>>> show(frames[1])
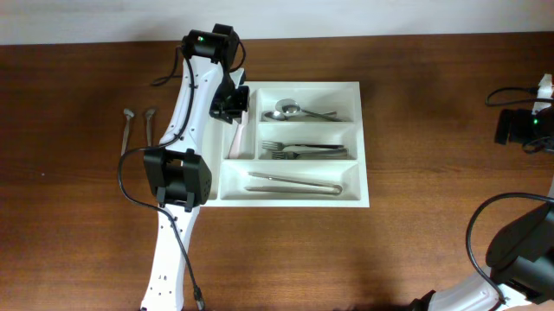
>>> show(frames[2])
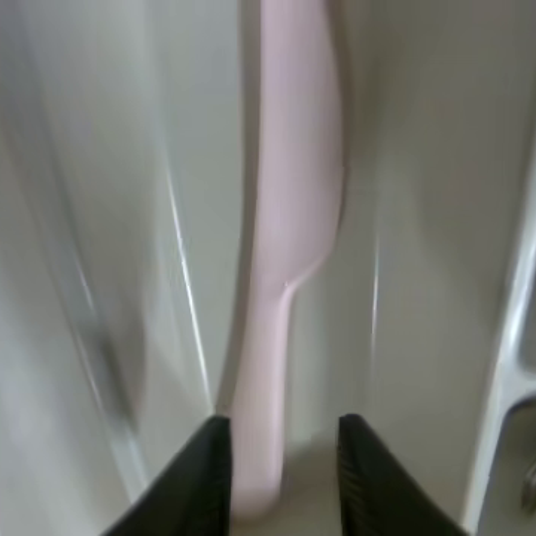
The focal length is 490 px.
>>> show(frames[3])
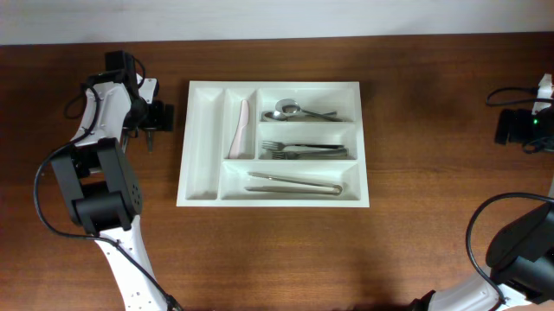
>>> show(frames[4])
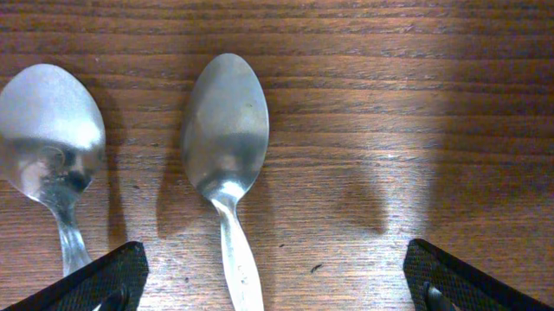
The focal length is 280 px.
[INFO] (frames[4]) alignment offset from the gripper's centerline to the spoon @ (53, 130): 2.6 in left and 1.7 in up
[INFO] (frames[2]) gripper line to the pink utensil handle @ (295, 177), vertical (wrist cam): 1.5 in up
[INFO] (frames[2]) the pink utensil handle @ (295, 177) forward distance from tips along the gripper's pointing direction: 2.0 in
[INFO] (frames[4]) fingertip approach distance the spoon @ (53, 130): 0.2 in
